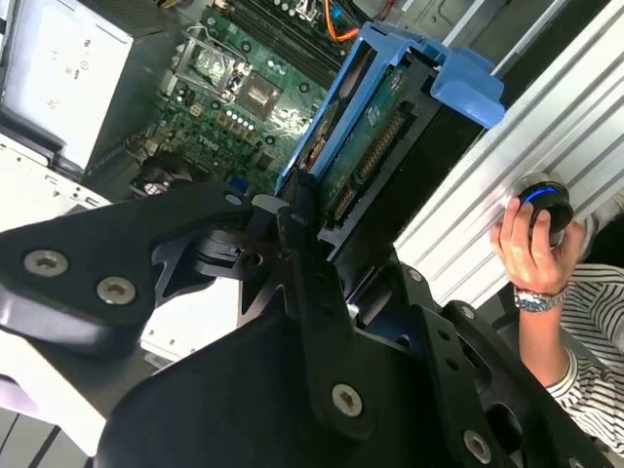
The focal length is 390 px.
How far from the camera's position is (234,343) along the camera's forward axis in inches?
2.85

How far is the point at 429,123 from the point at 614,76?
464 millimetres

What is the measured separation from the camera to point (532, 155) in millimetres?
479

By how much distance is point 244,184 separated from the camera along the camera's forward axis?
499 mm

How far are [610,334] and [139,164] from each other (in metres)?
0.794

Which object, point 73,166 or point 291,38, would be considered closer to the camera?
point 73,166

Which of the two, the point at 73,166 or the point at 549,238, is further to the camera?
the point at 549,238

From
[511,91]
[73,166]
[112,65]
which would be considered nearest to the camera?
[511,91]

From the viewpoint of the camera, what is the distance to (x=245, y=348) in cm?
7.2

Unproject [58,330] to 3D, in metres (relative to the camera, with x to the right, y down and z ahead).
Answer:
(-0.040, 0.016, 0.062)

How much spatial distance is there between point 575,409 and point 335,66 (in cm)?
70.3

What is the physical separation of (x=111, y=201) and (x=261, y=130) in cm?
19.1

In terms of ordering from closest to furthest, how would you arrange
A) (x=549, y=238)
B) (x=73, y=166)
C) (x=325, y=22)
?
(x=73, y=166) < (x=325, y=22) < (x=549, y=238)

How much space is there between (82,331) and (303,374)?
0.037 meters

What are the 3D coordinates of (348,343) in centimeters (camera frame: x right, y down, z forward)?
(0.7, 2.2, 7.5)

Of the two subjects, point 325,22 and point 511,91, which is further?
point 325,22

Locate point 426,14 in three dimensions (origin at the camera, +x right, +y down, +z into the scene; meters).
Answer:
(0.122, -0.228, 0.401)

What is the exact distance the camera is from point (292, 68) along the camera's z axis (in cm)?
42.5

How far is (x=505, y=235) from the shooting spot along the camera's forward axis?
1.620ft

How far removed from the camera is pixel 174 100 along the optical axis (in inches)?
17.62

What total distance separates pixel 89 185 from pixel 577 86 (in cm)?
52.7

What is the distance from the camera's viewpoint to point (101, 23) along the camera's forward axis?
28.3cm

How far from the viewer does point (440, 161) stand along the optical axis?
0.372 feet
